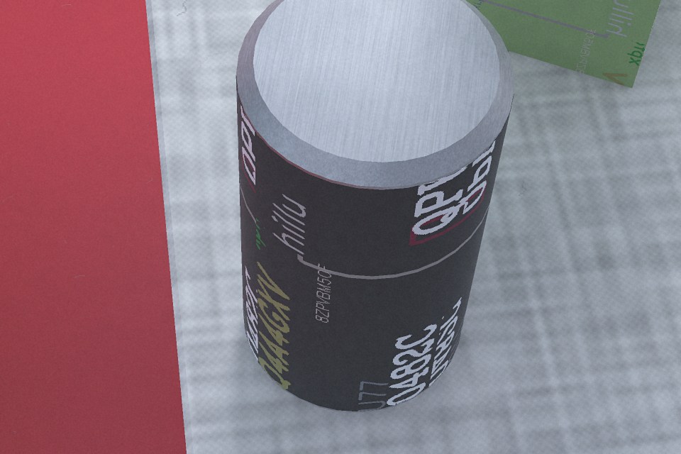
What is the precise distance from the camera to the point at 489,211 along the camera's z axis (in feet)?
1.539

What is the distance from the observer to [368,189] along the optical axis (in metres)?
0.329

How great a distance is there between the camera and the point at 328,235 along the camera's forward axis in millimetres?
347

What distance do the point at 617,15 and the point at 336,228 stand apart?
0.173 metres

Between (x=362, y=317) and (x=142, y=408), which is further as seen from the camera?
(x=142, y=408)

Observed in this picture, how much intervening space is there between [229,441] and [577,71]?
0.181 m

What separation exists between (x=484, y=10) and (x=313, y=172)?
184mm

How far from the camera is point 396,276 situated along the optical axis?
361 mm

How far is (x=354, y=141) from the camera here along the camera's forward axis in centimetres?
33.0

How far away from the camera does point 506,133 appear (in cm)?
48.7

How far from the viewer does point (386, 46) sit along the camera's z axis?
0.346 m

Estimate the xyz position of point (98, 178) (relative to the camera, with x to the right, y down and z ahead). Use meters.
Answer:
(-0.221, -0.044, 1.335)

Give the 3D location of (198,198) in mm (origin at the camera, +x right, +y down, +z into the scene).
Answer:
(-46, -9, 467)

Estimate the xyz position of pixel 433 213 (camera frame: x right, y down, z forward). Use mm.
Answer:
(22, -3, 343)

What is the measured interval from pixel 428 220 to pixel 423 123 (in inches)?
0.98

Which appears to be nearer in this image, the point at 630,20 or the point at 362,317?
the point at 362,317

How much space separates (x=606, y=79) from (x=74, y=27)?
3.309ft

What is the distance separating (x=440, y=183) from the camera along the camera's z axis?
333 millimetres

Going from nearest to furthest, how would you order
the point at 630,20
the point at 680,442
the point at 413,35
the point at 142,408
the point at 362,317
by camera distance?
the point at 413,35, the point at 362,317, the point at 680,442, the point at 630,20, the point at 142,408

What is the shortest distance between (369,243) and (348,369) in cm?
6.4

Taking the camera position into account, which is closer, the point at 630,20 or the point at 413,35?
the point at 413,35

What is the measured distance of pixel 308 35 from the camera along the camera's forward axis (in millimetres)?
347

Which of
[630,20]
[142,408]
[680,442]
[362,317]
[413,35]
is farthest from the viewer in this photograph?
[142,408]
